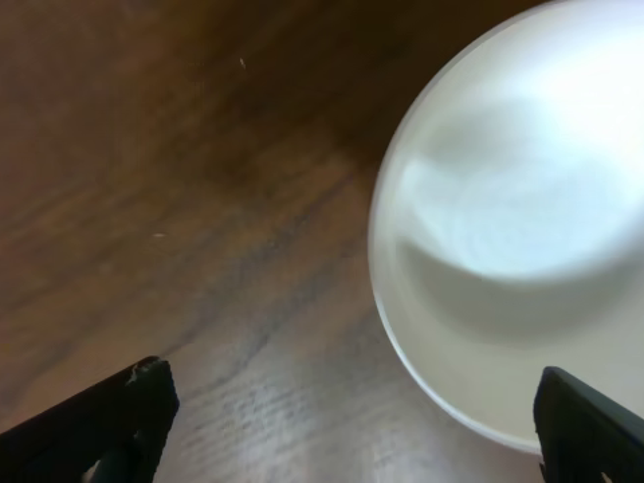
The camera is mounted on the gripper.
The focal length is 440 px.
In camera coordinates, the point at column 384, row 423 has a depth of 6.7 in.
From where the picture was taken, the point at column 50, row 70 is about 6.0 in away.
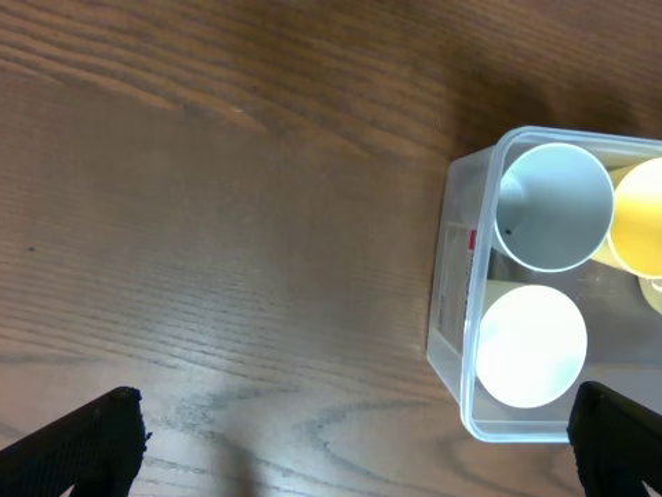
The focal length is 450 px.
In camera coordinates, the point at column 73, row 311 has a depth of 12.4 in.
From where the picture was taken, the point at column 219, row 269 is about 12.8 in away.
